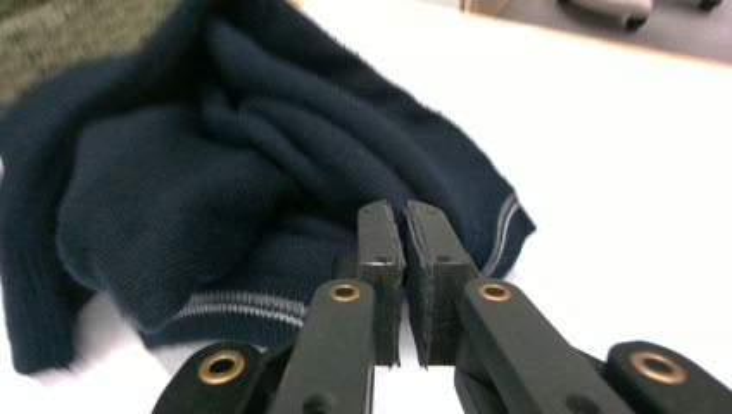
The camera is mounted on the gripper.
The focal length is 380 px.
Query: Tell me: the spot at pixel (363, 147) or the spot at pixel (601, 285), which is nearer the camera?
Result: The spot at pixel (363, 147) is nearer.
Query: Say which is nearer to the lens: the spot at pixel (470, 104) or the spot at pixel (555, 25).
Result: the spot at pixel (470, 104)
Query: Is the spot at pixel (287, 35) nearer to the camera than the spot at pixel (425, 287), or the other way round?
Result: The spot at pixel (425, 287) is the nearer one.
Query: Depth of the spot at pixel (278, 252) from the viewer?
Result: 148mm, roughly.
